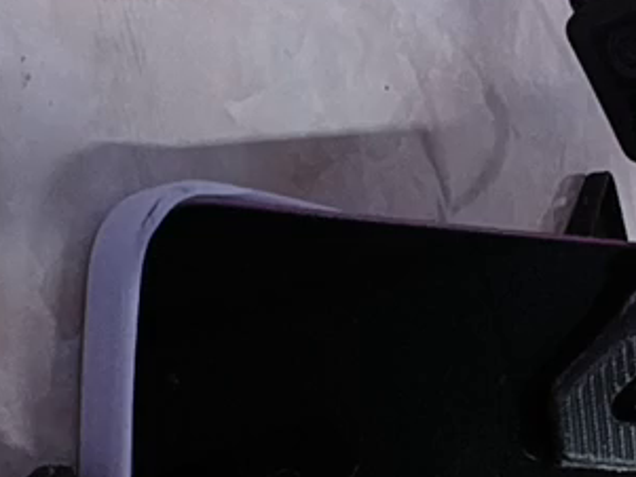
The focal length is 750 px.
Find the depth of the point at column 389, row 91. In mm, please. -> 191 millimetres.
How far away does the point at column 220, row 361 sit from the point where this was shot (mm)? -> 110 millimetres.
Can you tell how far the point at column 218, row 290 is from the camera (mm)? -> 112 millimetres.
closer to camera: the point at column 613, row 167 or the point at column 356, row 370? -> The point at column 356, row 370.
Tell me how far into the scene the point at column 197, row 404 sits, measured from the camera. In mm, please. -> 108 millimetres.
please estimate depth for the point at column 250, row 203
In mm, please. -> 118 millimetres.
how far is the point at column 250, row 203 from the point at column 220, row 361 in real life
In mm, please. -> 25 millimetres.
